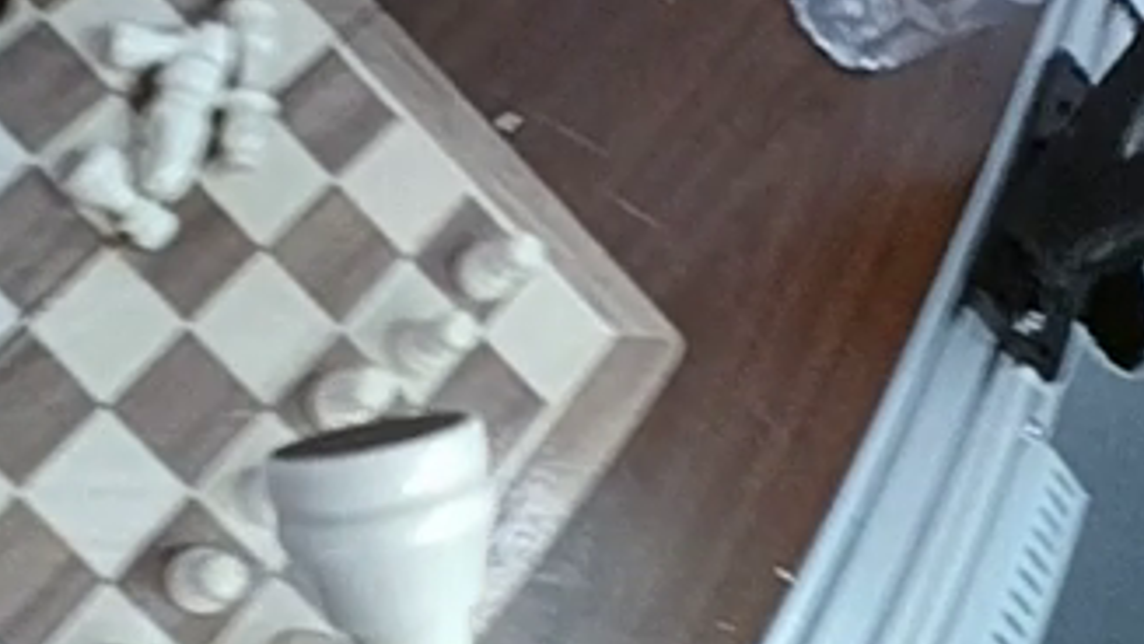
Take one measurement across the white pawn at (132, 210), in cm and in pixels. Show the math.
Actual size: about 3.0 cm
Edge pixels: (82, 160), (166, 244)
Size in the image = sqrt((166 - 82)^2 + (244 - 160)^2) = 119 px
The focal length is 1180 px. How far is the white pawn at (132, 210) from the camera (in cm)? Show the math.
Distance = focal length * actual size / size in the image = 1180 * 3.0 / 119 = 29.7 cm
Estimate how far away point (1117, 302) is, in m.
0.537
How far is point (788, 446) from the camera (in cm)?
40.9
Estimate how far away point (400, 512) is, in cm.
8.4
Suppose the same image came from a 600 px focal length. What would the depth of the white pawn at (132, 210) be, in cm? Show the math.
Distance = focal length * actual size / size in the image = 600 * 3.0 / 119 = 15.1 cm
